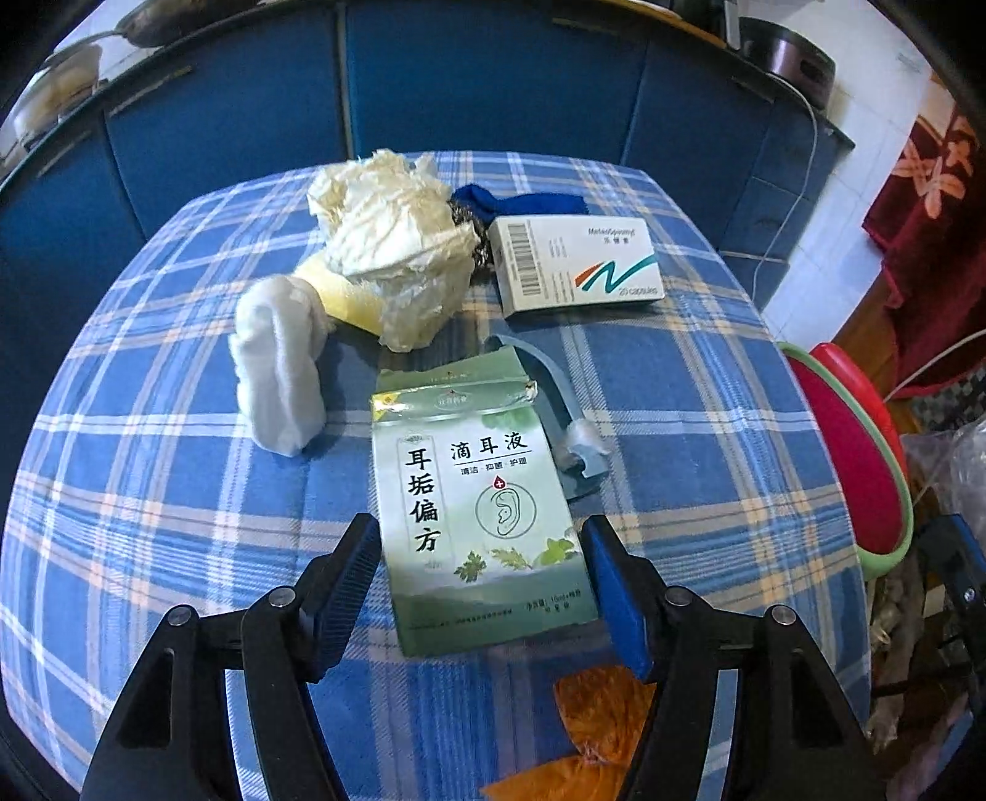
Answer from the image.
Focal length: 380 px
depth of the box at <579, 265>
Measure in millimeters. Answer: Around 175mm.
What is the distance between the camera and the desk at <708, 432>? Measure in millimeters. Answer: I'd say 159mm.
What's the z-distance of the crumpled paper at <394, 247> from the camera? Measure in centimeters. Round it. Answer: Depth: 11cm.
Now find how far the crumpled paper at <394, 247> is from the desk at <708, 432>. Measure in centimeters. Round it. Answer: Roughly 16cm.
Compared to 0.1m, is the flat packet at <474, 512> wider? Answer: no
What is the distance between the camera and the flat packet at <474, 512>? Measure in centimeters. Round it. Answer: 11cm, roughly.
